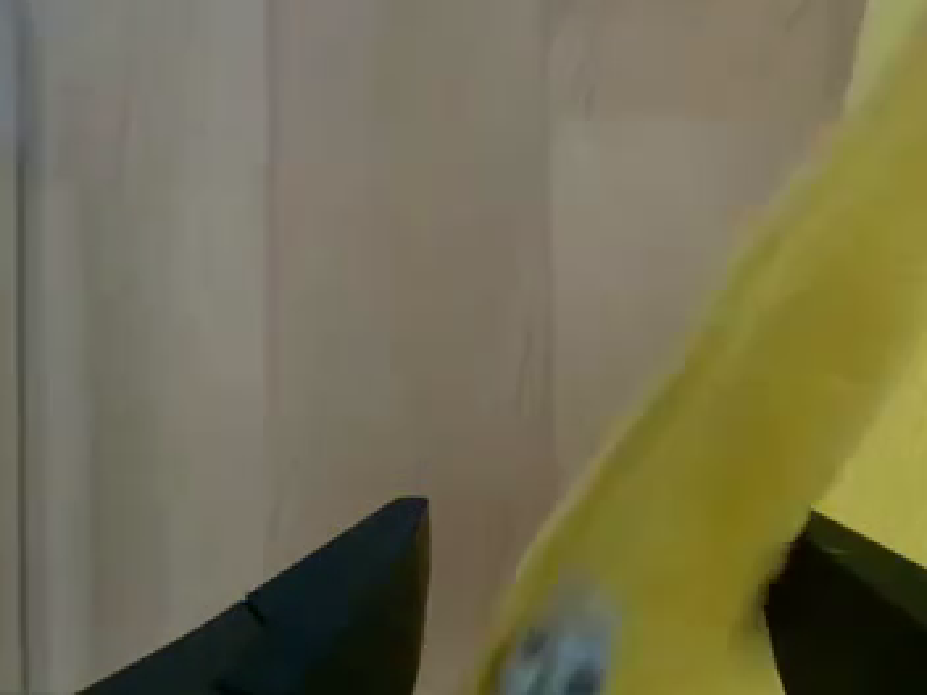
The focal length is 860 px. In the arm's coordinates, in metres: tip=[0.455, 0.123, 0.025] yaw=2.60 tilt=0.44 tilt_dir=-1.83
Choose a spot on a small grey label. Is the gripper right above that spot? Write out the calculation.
Small grey label: at (556, 685)
Where the gripper would land: (609, 524)
Error right in the picture: about -0.009 m
Error up in the picture: about -0.024 m
Picture right, in the arm's axes = (cos(yaw), sin(yaw)) = (cos(2.60), sin(2.60)) = (-0.857, 0.516)
Picture up, in the arm's axes = (-sin(yaw), cos(yaw)) = (-0.516, -0.857)
Move = error right * picture right + error up * picture up = -0.009 * (-0.857, 0.516) + (-0.024) * (-0.516, -0.857) = (0.020, 0.016) m
Goal = tip + move = (0.455, 0.123) + (0.020, 0.016) = (0.475, 0.139) m
Distance to move = sqrt(0.020^2 + 0.016^2) = 0.026 m
Lined up (within 0.02 m)? 0.026 >= 0.02, so no
